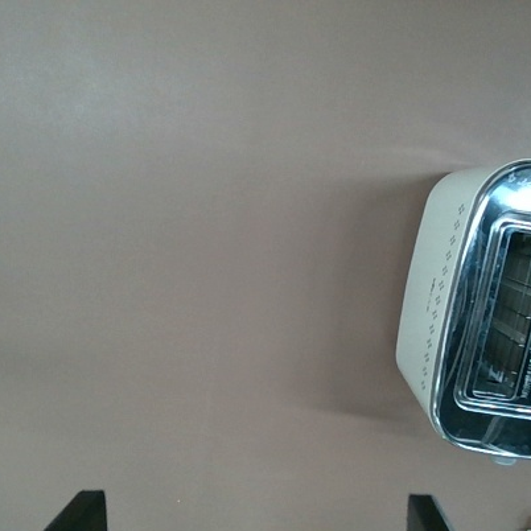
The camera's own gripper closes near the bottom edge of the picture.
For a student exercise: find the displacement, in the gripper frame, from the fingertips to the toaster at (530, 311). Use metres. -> 0.210 meters right / 0.036 meters up / 0.267 meters forward
